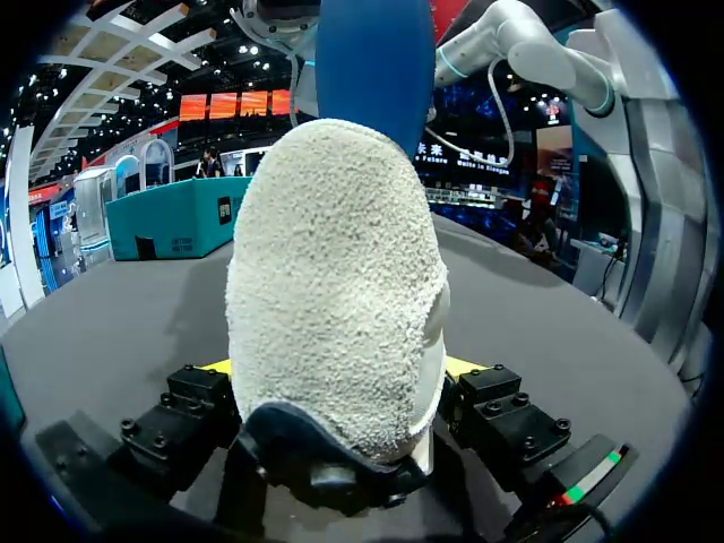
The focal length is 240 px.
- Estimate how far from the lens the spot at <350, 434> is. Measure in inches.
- Estimated at 1.8 inches.
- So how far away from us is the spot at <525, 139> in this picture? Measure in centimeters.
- 226.0 centimeters.
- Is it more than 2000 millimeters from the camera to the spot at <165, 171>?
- yes
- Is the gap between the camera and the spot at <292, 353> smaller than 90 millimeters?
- yes
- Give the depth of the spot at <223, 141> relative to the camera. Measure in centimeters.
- It's 374.7 centimeters away.
